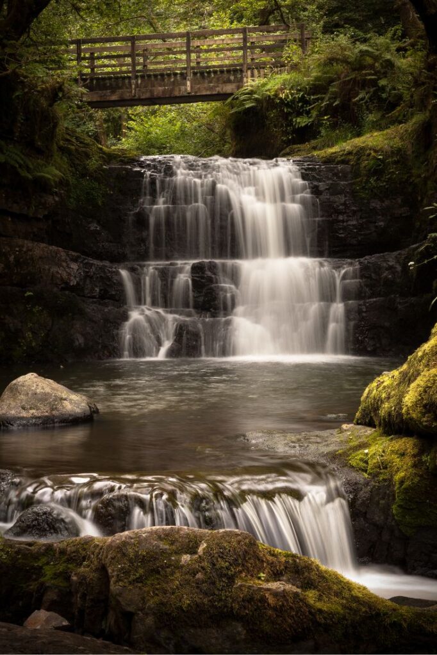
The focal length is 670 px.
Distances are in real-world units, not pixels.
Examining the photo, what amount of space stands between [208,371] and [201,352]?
7.73ft

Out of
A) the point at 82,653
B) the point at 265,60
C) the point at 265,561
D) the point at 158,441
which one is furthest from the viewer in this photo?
the point at 265,60

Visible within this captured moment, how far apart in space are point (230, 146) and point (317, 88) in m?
4.36

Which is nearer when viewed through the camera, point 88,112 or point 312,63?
point 312,63

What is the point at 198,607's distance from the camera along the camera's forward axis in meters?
3.18

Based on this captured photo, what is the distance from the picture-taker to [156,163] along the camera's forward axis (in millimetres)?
17781

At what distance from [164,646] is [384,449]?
2908mm

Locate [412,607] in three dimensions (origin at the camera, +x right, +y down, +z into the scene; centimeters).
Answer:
(101, 145, 350)

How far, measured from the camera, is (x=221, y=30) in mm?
23453

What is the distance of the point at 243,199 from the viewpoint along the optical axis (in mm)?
17188

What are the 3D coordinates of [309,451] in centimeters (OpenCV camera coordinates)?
(80, 109, 595)

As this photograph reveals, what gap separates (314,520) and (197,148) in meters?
23.2

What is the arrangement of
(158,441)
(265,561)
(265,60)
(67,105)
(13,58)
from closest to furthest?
(265,561) < (158,441) < (13,58) < (67,105) < (265,60)

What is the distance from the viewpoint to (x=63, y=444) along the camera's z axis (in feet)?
21.7

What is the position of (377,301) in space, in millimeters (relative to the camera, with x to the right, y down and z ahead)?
(3442, -561, 14578)

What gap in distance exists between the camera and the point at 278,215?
17.0 m

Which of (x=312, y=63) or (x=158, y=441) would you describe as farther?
(x=312, y=63)

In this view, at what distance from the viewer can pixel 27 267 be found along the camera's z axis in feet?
46.9

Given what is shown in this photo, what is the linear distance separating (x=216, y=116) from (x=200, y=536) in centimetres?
2249

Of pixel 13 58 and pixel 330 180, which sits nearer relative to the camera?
pixel 13 58

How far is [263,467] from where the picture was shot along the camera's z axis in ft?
18.2

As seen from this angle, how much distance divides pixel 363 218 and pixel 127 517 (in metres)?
13.1

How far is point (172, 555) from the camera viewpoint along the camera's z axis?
340 centimetres
